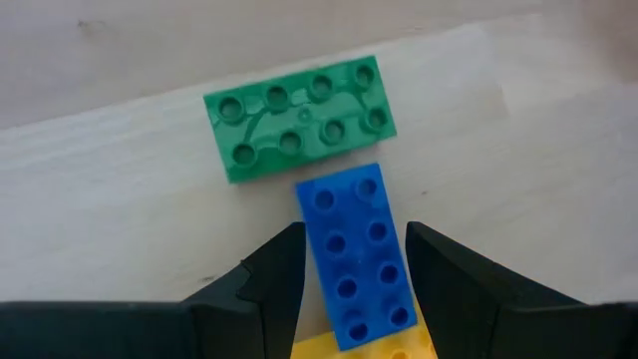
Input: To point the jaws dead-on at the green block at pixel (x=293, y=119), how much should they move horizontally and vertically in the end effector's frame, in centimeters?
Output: left 2 and up 4
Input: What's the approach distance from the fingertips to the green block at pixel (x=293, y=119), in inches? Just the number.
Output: 1
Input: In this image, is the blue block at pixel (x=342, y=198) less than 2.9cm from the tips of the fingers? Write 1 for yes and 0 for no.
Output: 1
